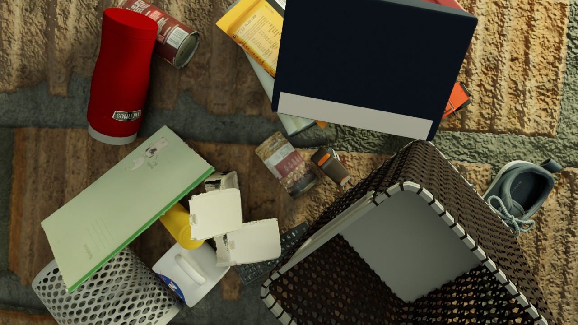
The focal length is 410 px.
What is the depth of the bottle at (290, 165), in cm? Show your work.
Endpoints: (266, 139), (308, 190)
Physical size ≈ 10.9 cm
Size in pixels = √((308 − 266)² + (190 − 139)²) = 66 px
Depth = focal length × physical size / size in pixels = 410 × 10.9 / 66 = 67.7 cm
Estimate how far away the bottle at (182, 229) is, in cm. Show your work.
Endpoints: (168, 209), (199, 246)
Physical size ≈ 7.7 cm
Size in pixels = √((199 − 168)² + (246 − 209)²) = 48 px
Depth = focal length × physical size / size in pixels = 410 × 7.7 / 48 = 65.8 cm
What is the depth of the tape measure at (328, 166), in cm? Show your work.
Endpoints: (317, 150), (348, 180)
Physical size ≈ 7.1 cm
Size in pixels = √((348 − 317)² + (180 − 150)²) = 43 px
Depth = focal length × physical size / size in pixels = 410 × 7.1 / 43 = 67.7 cm
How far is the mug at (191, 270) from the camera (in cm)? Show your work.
Endpoints: (170, 288), (212, 247)
Physical size ≈ 9.5 cm
Size in pixels = √((212 − 170)² + (288 − 247)²) = 59 px
Depth = focal length × physical size / size in pixels = 410 × 9.5 / 59 = 66.0 cm
